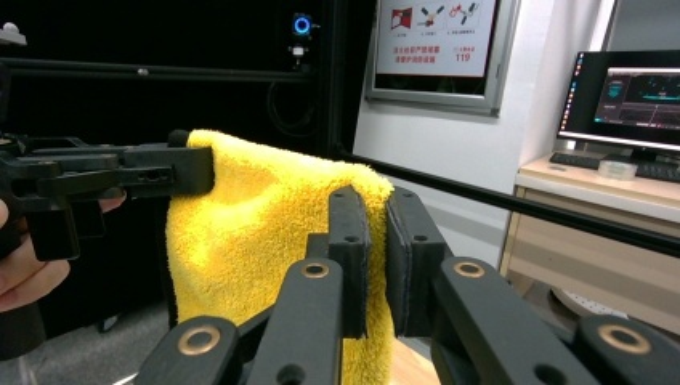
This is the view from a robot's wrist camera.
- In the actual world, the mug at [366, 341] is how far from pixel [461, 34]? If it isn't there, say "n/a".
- n/a
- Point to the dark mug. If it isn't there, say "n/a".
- n/a
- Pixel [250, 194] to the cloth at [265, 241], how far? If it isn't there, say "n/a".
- Approx. 2.9 centimetres.
